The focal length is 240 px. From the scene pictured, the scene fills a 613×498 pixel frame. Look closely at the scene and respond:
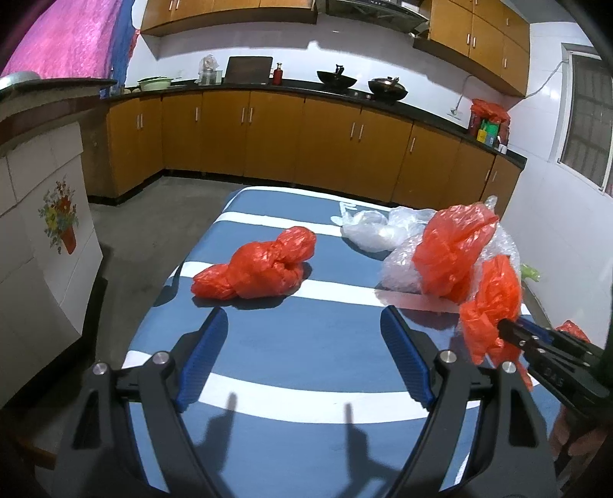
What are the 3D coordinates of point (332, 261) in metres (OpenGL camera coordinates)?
(0.034, -0.015, -0.302)

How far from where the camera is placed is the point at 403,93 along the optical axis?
4.446 feet

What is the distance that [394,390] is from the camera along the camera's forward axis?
0.167 metres

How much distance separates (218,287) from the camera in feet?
0.680

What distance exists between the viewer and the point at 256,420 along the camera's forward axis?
135mm

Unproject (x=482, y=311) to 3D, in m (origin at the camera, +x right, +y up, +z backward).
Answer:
(0.146, -0.050, -0.150)

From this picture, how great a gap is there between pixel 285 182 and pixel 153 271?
1144 millimetres

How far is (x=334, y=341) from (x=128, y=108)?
68.58 inches

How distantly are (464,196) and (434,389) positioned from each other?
6.587 feet

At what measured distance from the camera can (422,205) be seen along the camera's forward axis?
5.470 feet

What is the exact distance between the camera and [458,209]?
0.209 m

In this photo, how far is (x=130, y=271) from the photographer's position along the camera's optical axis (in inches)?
33.24

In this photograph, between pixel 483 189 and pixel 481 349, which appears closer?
pixel 481 349

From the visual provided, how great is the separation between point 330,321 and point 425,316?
11.7 cm

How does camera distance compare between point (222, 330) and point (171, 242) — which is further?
point (171, 242)

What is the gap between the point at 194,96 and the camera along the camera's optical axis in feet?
4.233

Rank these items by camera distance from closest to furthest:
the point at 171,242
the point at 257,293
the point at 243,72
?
1. the point at 257,293
2. the point at 171,242
3. the point at 243,72

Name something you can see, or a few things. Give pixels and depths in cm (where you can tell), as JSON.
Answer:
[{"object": "flower decal", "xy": [57, 230]}, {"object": "clear plastic bag", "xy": [367, 230]}, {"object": "knotted red bag", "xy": [256, 268], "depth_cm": 21.3}]
